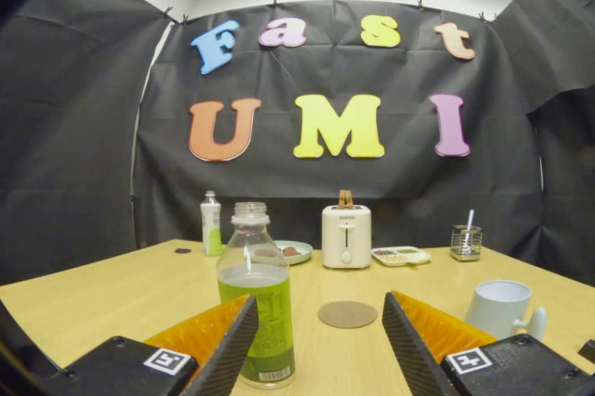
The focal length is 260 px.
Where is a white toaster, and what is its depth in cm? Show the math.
Position in the image: (345, 236)
Endpoints: (322, 236), (371, 236)
Apparent size = 371 - 322 = 49 px
Actual size ≈ 11.8 cm
Depth = focal length · actual size / apparent size = 260 · 11.8 / 49 = 62.6 cm
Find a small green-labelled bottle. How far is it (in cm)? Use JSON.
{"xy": [212, 223], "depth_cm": 67.4}
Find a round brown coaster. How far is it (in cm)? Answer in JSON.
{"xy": [348, 313], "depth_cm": 35.9}
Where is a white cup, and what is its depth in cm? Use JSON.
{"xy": [501, 309], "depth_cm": 19.8}
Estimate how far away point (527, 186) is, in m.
0.840
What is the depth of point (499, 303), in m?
0.202
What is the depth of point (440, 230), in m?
0.914
